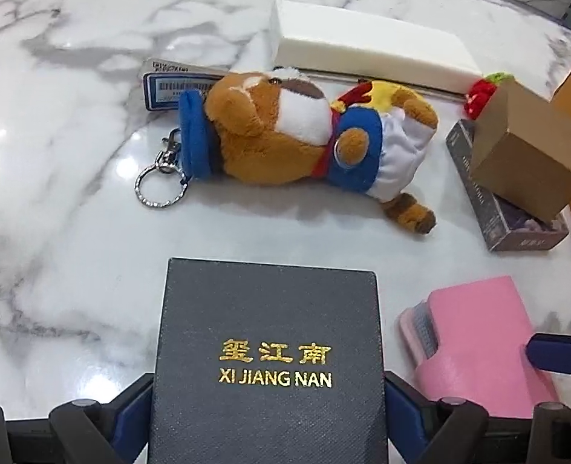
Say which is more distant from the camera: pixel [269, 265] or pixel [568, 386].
pixel [568, 386]

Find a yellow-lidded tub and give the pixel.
Not visible.

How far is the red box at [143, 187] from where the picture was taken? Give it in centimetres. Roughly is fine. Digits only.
Not visible.

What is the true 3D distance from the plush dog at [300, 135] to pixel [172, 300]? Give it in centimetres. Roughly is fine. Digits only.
10

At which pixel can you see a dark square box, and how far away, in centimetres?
[270, 371], 13 centimetres

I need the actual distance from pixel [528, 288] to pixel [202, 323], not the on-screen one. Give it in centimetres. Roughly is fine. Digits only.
21

